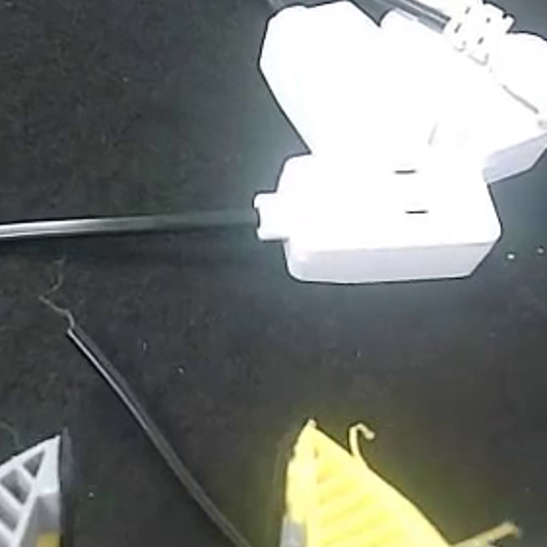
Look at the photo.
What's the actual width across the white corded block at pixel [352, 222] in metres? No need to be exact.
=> 0.03 m
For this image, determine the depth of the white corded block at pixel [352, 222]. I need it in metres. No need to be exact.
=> 0.21 m
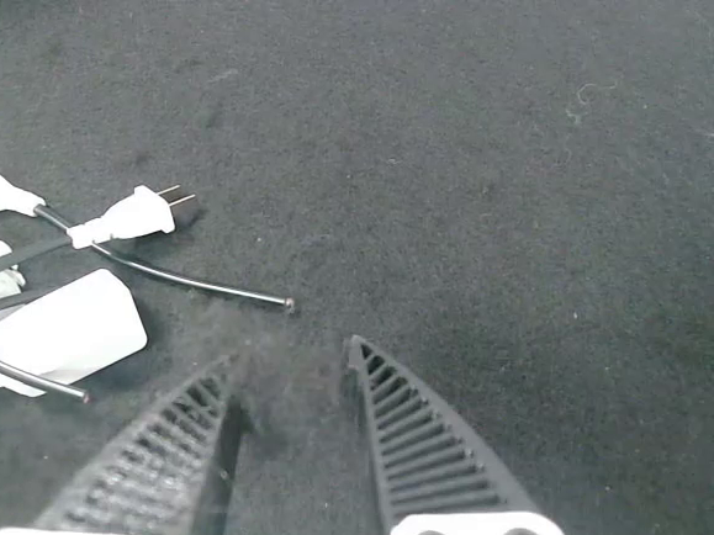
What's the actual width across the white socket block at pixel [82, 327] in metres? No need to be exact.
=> 0.03 m
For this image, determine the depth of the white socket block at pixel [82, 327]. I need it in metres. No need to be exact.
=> 0.20 m
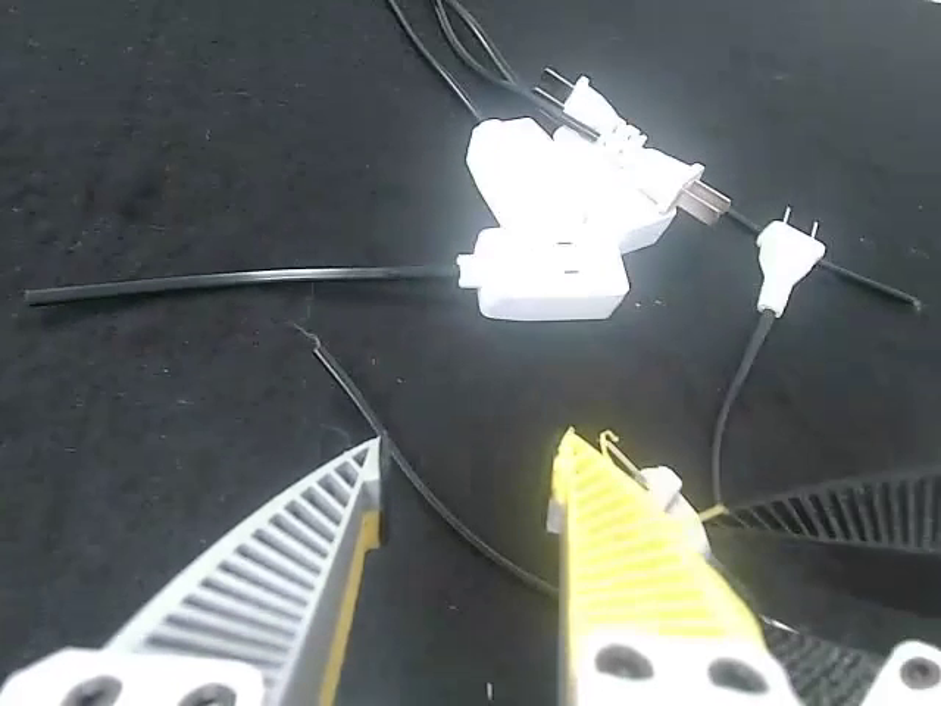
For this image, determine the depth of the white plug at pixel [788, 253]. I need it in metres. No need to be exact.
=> 0.26 m
